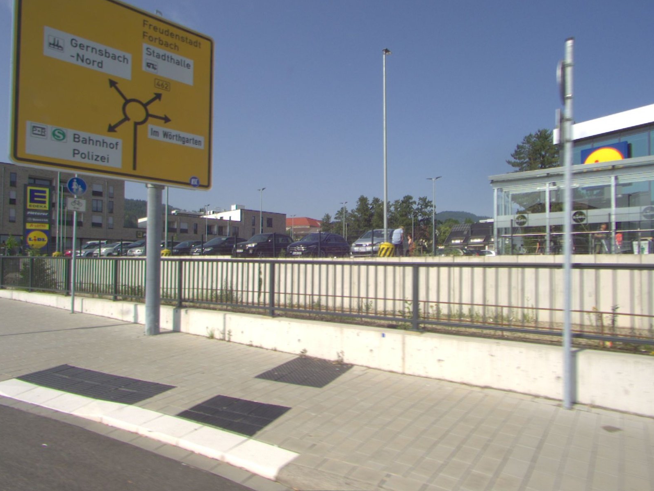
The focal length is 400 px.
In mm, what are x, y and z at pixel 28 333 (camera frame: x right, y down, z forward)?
(-5177, 1467, 6946)

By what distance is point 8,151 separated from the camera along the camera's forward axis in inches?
228

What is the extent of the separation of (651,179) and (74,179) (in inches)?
650

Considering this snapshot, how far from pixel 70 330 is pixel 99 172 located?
286cm

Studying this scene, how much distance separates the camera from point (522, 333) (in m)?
9.96

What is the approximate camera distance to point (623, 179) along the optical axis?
1221 cm

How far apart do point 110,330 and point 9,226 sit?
83365mm

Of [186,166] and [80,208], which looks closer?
[186,166]

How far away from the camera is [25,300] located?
1162 cm

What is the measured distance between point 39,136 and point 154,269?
18.3 meters

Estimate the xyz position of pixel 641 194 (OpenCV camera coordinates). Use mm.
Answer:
(14592, -2253, 18724)

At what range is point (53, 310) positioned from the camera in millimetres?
9684

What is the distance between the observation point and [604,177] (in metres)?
12.3

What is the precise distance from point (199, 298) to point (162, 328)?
1292 cm

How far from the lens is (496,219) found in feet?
43.9

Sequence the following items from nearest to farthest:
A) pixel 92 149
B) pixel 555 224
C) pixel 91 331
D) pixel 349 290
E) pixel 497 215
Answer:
pixel 92 149 < pixel 91 331 < pixel 555 224 < pixel 497 215 < pixel 349 290

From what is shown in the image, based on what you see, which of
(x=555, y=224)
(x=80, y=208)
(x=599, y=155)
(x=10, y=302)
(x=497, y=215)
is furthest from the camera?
(x=599, y=155)

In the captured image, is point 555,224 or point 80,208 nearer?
point 80,208

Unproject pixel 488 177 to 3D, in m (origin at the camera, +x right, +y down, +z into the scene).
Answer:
(5.29, -2.13, 13.24)

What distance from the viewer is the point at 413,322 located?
1047cm

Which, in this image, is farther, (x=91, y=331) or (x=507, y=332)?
(x=507, y=332)

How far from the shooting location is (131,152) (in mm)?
6856

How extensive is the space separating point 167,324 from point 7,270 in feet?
30.4
